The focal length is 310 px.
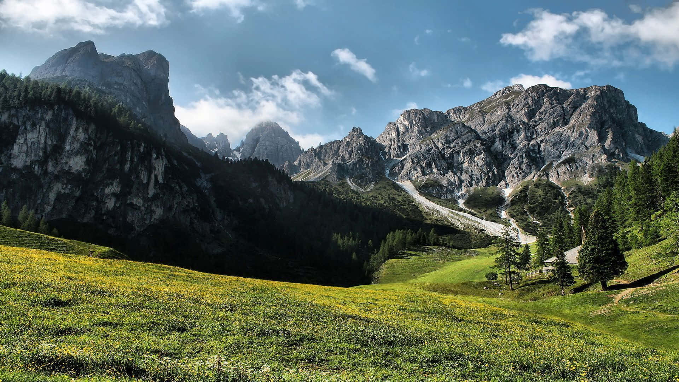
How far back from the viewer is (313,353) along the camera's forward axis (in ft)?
64.9

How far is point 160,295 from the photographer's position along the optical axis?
27.8 meters

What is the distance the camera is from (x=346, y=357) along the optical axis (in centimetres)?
1986

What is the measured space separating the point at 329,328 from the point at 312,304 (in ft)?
29.1

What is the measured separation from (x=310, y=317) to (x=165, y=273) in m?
23.2

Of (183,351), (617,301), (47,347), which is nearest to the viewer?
(47,347)

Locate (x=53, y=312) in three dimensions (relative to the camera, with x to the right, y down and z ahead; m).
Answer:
(-18.13, 7.69, 19.81)

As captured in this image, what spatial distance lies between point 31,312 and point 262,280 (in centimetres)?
3642

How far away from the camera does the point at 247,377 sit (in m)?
14.1

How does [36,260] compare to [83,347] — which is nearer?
[83,347]

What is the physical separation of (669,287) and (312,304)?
44.5 m

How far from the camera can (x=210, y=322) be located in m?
22.8

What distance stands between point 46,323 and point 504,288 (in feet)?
269

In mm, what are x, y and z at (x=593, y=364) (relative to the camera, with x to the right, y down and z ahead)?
(17214, 11735, 21109)

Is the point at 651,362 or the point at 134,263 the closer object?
the point at 651,362

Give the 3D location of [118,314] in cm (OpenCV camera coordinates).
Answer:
(-1520, 848, 2147)

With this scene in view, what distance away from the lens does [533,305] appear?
164 feet

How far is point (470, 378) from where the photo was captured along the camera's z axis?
17781 millimetres

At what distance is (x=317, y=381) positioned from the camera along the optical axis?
14.8m

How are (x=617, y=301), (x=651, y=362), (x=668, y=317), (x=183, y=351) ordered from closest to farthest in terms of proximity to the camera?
(x=183, y=351) < (x=651, y=362) < (x=668, y=317) < (x=617, y=301)

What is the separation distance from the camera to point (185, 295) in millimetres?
29578

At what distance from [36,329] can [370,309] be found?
28256 millimetres

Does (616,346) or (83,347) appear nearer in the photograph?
(83,347)
